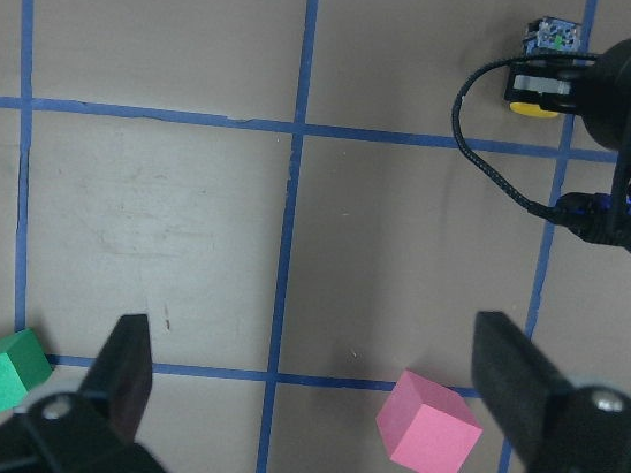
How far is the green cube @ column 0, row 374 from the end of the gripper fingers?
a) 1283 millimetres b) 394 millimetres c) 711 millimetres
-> b
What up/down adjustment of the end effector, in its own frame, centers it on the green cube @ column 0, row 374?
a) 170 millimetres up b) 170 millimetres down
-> b
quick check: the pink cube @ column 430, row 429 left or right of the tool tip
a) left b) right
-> b
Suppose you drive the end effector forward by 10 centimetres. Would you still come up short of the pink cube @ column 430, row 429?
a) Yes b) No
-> a
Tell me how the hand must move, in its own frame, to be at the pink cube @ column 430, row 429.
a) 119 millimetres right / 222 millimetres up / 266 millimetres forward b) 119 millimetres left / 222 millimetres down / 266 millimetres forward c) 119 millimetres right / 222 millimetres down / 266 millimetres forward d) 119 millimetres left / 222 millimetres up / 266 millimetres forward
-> c
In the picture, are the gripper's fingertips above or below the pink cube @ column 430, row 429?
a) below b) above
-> b
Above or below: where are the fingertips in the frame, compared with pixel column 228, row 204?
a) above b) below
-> b
